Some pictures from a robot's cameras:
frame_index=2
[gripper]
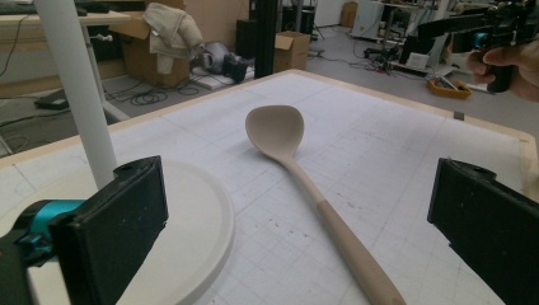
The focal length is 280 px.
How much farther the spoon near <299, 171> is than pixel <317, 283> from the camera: 4.2 inches.
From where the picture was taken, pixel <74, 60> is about 6.7 inches away.
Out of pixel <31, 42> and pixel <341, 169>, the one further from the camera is pixel <31, 42>.
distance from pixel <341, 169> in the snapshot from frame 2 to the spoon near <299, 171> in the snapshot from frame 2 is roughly 2.8 inches
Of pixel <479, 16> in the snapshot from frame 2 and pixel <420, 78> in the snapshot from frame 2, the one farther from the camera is pixel <420, 78> in the snapshot from frame 2.
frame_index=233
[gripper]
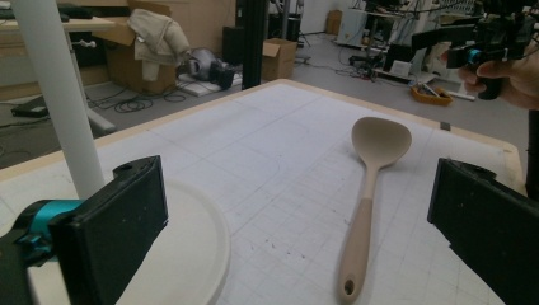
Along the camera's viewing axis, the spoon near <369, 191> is 13.7 inches out.
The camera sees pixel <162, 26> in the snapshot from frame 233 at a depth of 76.7 inches.
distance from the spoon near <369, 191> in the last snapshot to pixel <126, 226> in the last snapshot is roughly 12.8 inches
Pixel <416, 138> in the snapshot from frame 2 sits 18.2 inches from the camera.
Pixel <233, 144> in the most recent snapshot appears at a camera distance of 17.2 inches.
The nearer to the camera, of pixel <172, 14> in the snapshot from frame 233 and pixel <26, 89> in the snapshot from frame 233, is pixel <26, 89> in the snapshot from frame 233.
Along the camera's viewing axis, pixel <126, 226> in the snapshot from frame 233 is 2.6 inches out.
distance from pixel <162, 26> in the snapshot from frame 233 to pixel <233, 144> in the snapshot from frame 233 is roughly 74.4 inches
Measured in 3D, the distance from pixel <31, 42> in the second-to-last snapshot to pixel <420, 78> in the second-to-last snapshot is 139.1 inches.
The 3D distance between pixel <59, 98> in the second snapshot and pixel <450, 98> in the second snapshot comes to 130.7 inches.
